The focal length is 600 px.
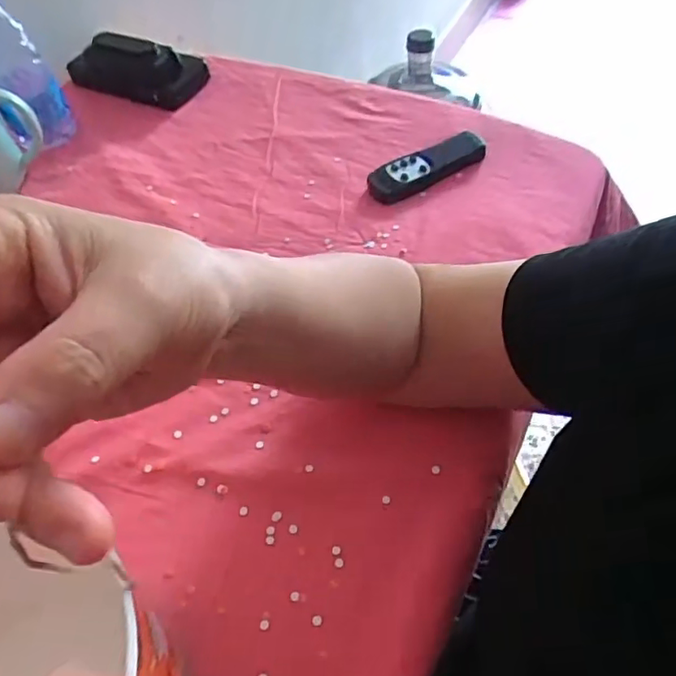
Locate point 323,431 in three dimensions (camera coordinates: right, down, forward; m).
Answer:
(-0.009, 0.062, 0.396)

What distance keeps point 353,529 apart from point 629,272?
215 millimetres

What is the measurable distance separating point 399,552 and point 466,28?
2368 millimetres

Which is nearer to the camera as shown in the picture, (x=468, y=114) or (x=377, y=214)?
(x=377, y=214)

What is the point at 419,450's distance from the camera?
38.8cm

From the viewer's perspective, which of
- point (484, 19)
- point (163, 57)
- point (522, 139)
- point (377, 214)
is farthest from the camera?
point (484, 19)

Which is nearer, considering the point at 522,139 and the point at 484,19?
the point at 522,139

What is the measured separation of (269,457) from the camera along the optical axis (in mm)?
395

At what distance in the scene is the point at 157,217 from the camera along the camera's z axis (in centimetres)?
54.9

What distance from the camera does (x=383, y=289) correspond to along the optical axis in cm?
33.7

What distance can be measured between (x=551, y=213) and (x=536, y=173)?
5.5 cm

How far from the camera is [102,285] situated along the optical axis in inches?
5.90

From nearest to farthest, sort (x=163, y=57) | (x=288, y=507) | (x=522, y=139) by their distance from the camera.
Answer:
(x=288, y=507), (x=522, y=139), (x=163, y=57)

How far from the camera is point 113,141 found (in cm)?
61.9

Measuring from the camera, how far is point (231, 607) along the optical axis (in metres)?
0.34

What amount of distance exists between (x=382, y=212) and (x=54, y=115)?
1.163 feet

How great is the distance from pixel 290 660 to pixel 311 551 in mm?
59

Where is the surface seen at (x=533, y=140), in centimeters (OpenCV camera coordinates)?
(19.0, -19.1, 57.9)

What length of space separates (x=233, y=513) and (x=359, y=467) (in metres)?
0.09

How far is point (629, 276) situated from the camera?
0.31 meters

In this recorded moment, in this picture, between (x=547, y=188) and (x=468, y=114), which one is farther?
(x=468, y=114)

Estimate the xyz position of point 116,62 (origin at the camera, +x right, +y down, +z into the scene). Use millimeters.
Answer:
(-239, -298, 645)

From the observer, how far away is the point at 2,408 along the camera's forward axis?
124 mm
